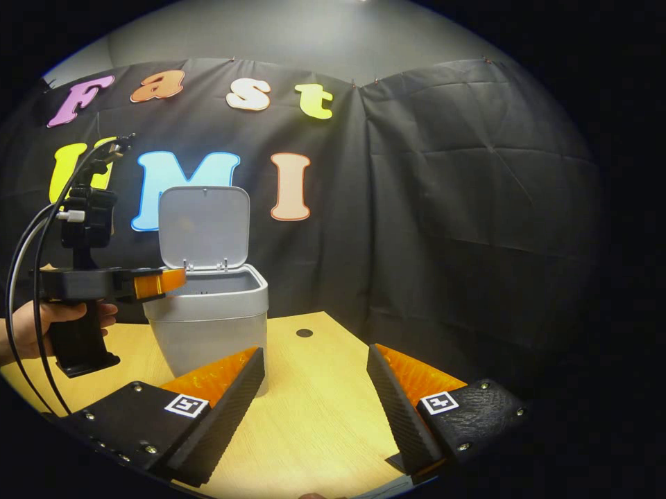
In this photo, of point (277,269) and point (282,330), the one closer to the camera is point (282,330).
In this photo, of point (488,351) and the wooden tabletop @ (308,409), the one closer to the camera is the wooden tabletop @ (308,409).
In this photo, of point (293,301) and point (150,231), the one closer to the camera is point (150,231).
The distance between the lens and point (270,154) is 71.4 cm.
Point (236,145) is at a depth of 63.5 cm.
